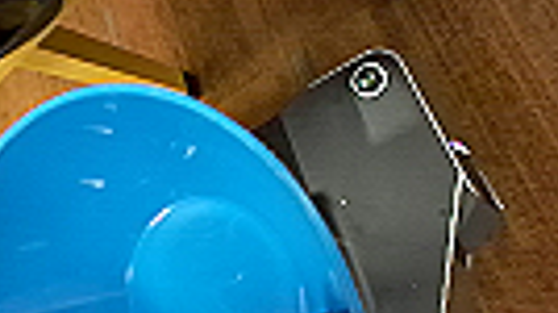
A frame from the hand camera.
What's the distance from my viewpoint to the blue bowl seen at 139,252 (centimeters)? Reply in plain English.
The distance from the camera to the blue bowl seen at 139,252 is 19 cm.

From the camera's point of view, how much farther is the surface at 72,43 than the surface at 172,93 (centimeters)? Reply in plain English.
Depth-wise, the surface at 72,43 exceeds the surface at 172,93 by 66 cm.

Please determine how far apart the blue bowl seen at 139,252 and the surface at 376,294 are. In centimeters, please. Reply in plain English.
The distance from the blue bowl seen at 139,252 to the surface at 376,294 is 44 cm.

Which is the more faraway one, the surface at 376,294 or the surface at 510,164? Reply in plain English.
When the surface at 376,294 and the surface at 510,164 are compared by camera distance, the farther is the surface at 510,164.

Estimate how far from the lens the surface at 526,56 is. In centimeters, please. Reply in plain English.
The surface at 526,56 is at a depth of 73 cm.

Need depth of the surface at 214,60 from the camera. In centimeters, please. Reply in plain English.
The surface at 214,60 is at a depth of 112 cm.

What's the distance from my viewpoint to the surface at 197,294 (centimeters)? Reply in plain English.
The estimated depth of the surface at 197,294 from the camera is 17 cm.

